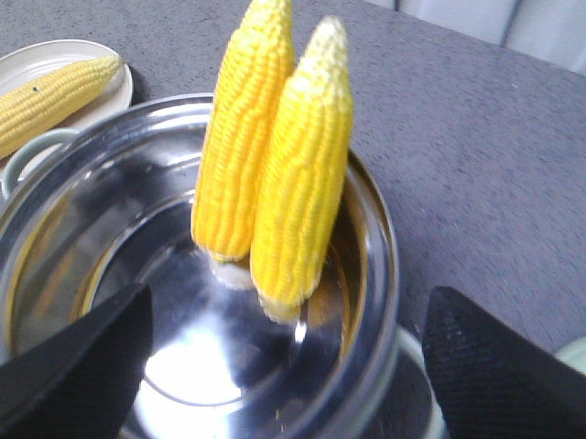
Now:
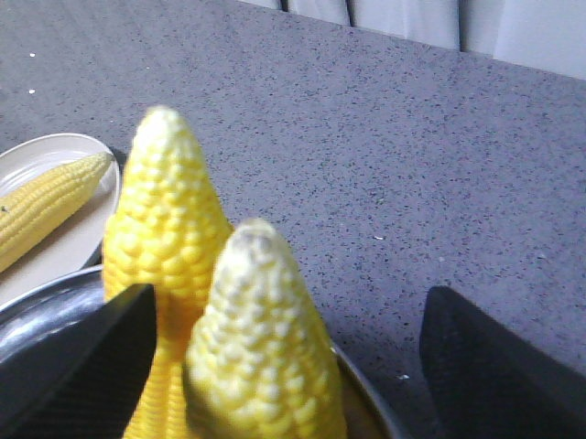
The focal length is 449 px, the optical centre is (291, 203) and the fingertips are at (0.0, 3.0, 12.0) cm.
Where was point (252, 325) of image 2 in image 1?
[331, 58]
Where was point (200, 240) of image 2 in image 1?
[287, 47]
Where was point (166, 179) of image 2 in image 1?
[277, 9]
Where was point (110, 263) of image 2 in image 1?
[238, 55]
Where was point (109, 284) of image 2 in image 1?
[231, 70]
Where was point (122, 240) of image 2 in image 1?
[248, 41]
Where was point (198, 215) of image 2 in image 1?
[286, 33]
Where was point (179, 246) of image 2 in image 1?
[277, 47]
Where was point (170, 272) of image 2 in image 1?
[272, 60]
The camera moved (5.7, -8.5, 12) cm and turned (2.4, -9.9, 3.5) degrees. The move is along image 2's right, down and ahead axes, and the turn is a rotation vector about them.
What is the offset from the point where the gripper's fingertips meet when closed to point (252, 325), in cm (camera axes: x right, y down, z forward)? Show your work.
Match in image 1: (331, 58)
Lens distortion: small
With the camera's turn undone = (331, 58) rotated by (-2.4, 9.9, -3.5) degrees = (401, 70)
Disparity in y = 70 - 325 = -255 px
Pixels from centre = 70 - 203 = -133 px
Depth = (focal length * move down - pixels from centre * move ahead) / disparity = (449 * (-8.5) - (-133) * 12) / (-255) = (-3816.5 - (-1596)) / (-255) = -2220.5 / (-255) = 8.7 cm
Right of the camera = (x - centre x) * depth / focal length = (252 - 291) * 8.7 / 449 = -0.8 cm
Down from the camera = (y - centre y) * depth / focal length = (325 - 203) * 8.7 / 449 = 2.4 cm
From the fingertips = (right, down, depth) - fingertips = (-0.8, 2.4, 8.7) - (0.0, 3.0, 12.0) = (-0.8, -0.6, -3.3) cm
Is that point where the fingertips would close? maybe
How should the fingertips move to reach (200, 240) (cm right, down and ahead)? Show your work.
Match in image 1: (287, 47)
Lens distortion: small
With the camera's turn undone = (287, 47) rotated by (-2.4, 9.9, -3.5) degrees = (356, 64)
Disparity in y = 64 - 240 = -176 px
Pixels from centre = 64 - 203 = -139 px
Depth = (focal length * move down - pixels from centre * move ahead) / disparity = (449 * (-8.5) - (-139) * 12) / (-176) = (-3816.5 - (-1668)) / (-176) = -2148.5 / (-176) = 12.2 cm
Right of the camera = (x - centre x) * depth / focal length = (200 - 291) * 12.2 / 449 = -2.5 cm
Down from the camera = (y - centre y) * depth / focal length = (240 - 203) * 12.2 / 449 = 1.0 cm
From the fingertips = (right, down, depth) - fingertips = (-2.5, 1.0, 12.2) - (0.0, 3.0, 12.0) = (-2.5, -2.0, 0.2) cm
Is that point where the fingertips would close? maybe
